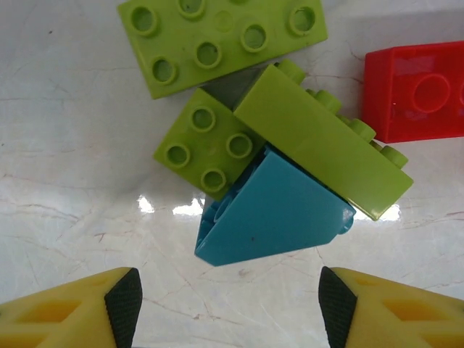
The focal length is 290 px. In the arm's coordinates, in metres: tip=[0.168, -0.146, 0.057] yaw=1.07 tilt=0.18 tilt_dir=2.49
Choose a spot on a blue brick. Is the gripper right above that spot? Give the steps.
Blue brick: at (271, 210)
Where the gripper would land: (228, 260)
Offset right in the image: about 0.015 m
Offset up in the image: about 0.020 m
Image right, in the arm's axes = (cos(yaw), sin(yaw)) = (cos(1.07), sin(1.07)) = (0.480, 0.877)
Image up, in the arm's axes = (-sin(yaw), cos(yaw)) = (-0.877, 0.480)
Move = offset right * image right + offset up * image up = 0.015 * (0.480, 0.877) + 0.020 * (-0.877, 0.480) = (-0.010, 0.023) m
Goal = tip + move = (0.168, -0.146) + (-0.010, 0.023) = (0.158, -0.123) m
Distance to move = sqrt((-0.010)^2 + 0.023^2) = 0.025 m
Lined up (within 0.02 m)? 0.025 >= 0.02, so no
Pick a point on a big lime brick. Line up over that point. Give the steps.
Big lime brick: at (218, 40)
Where the gripper would land: (228, 260)
Offset right in the image: about -0.003 m
Offset up in the image: about 0.076 m
Image right, in the arm's axes = (cos(yaw), sin(yaw)) = (cos(1.07), sin(1.07)) = (0.480, 0.877)
Image up, in the arm's axes = (-sin(yaw), cos(yaw)) = (-0.877, 0.480)
Move = offset right * image right + offset up * image up = -0.003 * (0.480, 0.877) + 0.076 * (-0.877, 0.480) = (-0.068, 0.034) m
Goal = tip + move = (0.168, -0.146) + (-0.068, 0.034) = (0.100, -0.112) m
Distance to move = sqrt((-0.068)^2 + 0.034^2) = 0.076 m
Lined up to begin with (within 0.02 m)? 0.076 >= 0.02, so no
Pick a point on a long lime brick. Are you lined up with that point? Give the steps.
Long lime brick: at (322, 148)
Where the gripper would land: (228, 260)
Offset right in the image: about 0.031 m
Offset up in the image: about 0.041 m
Image right, in the arm's axes = (cos(yaw), sin(yaw)) = (cos(1.07), sin(1.07)) = (0.480, 0.877)
Image up, in the arm's axes = (-sin(yaw), cos(yaw)) = (-0.877, 0.480)
Move = offset right * image right + offset up * image up = 0.031 * (0.480, 0.877) + 0.041 * (-0.877, 0.480) = (-0.021, 0.047) m
Goal = tip + move = (0.168, -0.146) + (-0.021, 0.047) = (0.147, -0.099) m
Distance to move = sqrt((-0.021)^2 + 0.047^2) = 0.051 m
Lined up (within 0.02 m)? 0.051 >= 0.02, so no
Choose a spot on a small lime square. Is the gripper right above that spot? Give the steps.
Small lime square: at (208, 141)
Where the gripper would land: (228, 260)
Offset right in the image: about -0.007 m
Offset up in the image: about 0.042 m
Image right, in the arm's axes = (cos(yaw), sin(yaw)) = (cos(1.07), sin(1.07)) = (0.480, 0.877)
Image up, in the arm's axes = (-sin(yaw), cos(yaw)) = (-0.877, 0.480)
Move = offset right * image right + offset up * image up = -0.007 * (0.480, 0.877) + 0.042 * (-0.877, 0.480) = (-0.040, 0.014) m
Goal = tip + move = (0.168, -0.146) + (-0.040, 0.014) = (0.128, -0.132) m
Distance to move = sqrt((-0.040)^2 + 0.014^2) = 0.042 m
Lined up (within 0.02 m)? 0.042 >= 0.02, so no
